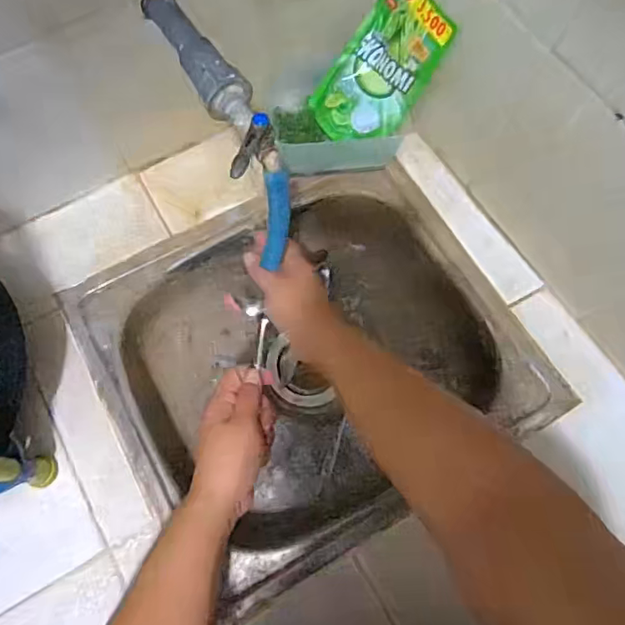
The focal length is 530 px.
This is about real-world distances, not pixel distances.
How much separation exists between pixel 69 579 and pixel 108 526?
0.057 metres

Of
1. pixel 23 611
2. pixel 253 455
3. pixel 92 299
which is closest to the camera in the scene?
pixel 253 455

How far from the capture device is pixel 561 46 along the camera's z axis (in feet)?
1.423

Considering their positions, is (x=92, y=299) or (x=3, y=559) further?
(x=92, y=299)

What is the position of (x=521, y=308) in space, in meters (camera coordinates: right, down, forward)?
(0.240, -0.006, 0.622)

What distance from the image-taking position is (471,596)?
1.136ft

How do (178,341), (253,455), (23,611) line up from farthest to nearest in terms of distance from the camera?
(178,341) → (23,611) → (253,455)

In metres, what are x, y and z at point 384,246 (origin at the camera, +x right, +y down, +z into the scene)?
(0.093, -0.086, 0.692)

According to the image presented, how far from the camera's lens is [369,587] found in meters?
0.527

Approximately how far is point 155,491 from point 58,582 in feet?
0.389

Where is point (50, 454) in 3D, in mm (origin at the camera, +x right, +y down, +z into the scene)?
(-270, 145, 541)

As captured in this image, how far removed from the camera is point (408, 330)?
0.705m

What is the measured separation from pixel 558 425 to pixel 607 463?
57 millimetres

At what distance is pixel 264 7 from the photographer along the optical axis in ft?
1.707

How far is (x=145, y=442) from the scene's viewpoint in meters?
0.554

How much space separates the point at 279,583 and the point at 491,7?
56.9cm

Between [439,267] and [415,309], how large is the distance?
0.074 meters

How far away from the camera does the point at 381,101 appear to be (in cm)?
59.9

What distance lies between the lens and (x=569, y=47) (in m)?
0.429

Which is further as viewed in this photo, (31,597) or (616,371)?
(616,371)

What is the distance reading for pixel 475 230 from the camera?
64.4 cm

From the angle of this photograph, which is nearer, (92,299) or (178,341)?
(92,299)

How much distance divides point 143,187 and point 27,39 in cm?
21.8
